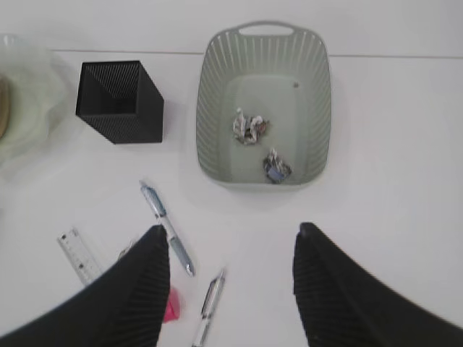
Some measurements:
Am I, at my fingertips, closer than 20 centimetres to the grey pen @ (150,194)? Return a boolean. false
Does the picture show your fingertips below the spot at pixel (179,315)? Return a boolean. false
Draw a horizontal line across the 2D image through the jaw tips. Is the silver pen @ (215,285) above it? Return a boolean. false
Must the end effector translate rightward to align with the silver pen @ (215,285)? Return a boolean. false
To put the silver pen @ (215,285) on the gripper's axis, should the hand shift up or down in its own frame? down
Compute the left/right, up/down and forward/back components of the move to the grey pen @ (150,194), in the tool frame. left: 0.102 metres, down: 0.171 metres, forward: 0.324 metres
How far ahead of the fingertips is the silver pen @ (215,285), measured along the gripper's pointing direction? 0.239 metres
